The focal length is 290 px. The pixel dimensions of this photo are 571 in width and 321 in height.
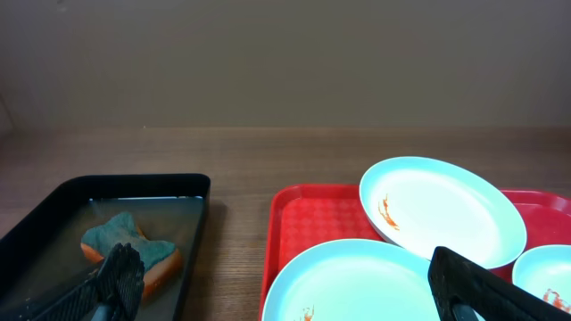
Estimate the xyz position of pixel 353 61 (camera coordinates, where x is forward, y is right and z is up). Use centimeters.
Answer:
(55.8, 13.1, 19.4)

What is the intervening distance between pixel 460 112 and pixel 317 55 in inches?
13.39

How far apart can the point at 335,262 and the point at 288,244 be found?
0.183 ft

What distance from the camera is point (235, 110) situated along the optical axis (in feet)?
1.971

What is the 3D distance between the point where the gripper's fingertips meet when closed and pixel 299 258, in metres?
0.199

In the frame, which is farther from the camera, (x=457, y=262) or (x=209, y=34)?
(x=209, y=34)

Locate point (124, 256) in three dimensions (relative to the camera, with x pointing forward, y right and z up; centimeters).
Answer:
(8.6, -4.8, -2.8)

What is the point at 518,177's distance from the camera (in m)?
0.456

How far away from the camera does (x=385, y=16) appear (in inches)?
20.46

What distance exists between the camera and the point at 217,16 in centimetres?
51.1

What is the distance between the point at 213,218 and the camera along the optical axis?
1.208 ft

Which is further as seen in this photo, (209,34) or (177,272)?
(209,34)

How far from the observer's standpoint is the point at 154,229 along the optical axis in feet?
1.119

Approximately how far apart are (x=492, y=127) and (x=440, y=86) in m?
0.164

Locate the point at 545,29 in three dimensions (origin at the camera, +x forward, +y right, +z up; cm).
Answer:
(54.2, 49.0, 24.8)

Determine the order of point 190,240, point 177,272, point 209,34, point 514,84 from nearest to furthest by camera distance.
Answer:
point 177,272
point 190,240
point 209,34
point 514,84

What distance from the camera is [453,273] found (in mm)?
82

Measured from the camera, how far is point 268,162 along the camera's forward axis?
19.22 inches

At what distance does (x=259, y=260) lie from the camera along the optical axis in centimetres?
30.9

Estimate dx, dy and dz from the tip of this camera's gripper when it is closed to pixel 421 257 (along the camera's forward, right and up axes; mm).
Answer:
(189, 135, -61)

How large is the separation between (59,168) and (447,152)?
2.187ft

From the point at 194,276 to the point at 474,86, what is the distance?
0.630 metres

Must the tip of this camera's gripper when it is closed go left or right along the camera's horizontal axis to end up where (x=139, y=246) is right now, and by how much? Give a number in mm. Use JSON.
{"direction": "left", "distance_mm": 140}

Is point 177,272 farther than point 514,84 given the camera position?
No

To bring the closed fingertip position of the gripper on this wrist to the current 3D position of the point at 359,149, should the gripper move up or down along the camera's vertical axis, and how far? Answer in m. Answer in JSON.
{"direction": "up", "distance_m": 0.056}

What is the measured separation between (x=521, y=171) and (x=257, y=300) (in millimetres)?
476

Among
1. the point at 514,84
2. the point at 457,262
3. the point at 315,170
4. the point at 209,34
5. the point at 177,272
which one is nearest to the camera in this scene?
the point at 457,262
